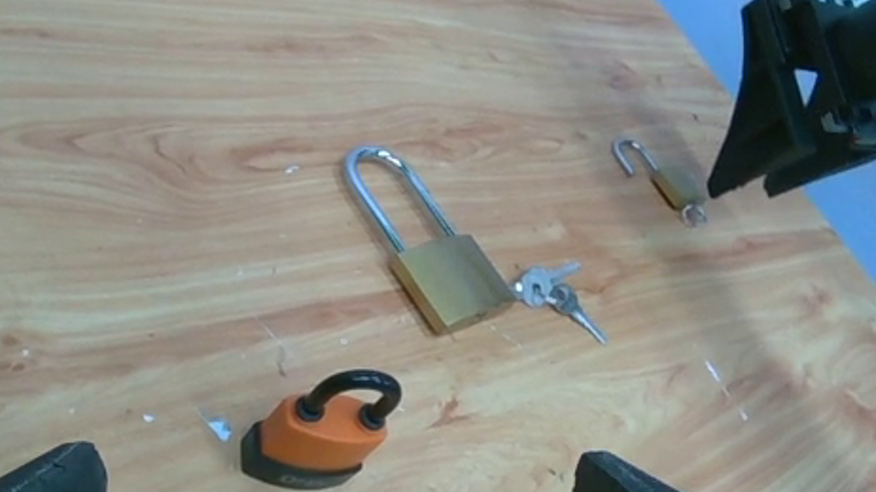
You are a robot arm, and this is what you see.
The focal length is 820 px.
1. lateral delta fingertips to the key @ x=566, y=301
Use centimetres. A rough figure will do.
13 centimetres right
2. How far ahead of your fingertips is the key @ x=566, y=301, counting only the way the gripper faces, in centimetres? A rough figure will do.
Around 25 centimetres
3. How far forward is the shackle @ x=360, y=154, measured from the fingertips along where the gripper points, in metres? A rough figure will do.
Around 0.29 metres
